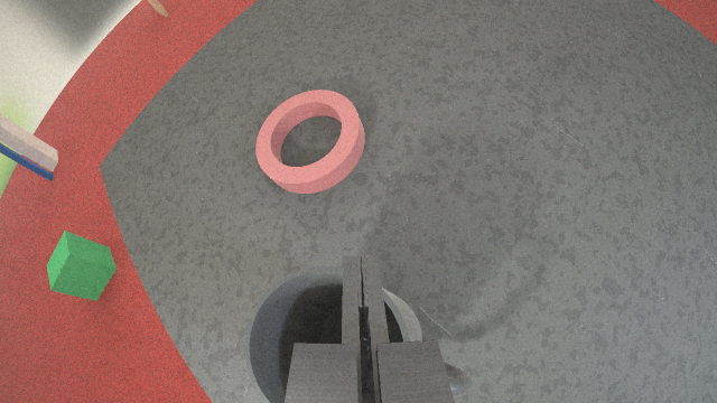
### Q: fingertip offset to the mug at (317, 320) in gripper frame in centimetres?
Left: 3.1 cm; down: 11.0 cm; forward: 8.5 cm.

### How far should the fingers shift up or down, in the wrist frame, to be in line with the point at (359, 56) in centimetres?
Up: 9.0 cm.

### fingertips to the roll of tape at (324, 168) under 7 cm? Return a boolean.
False

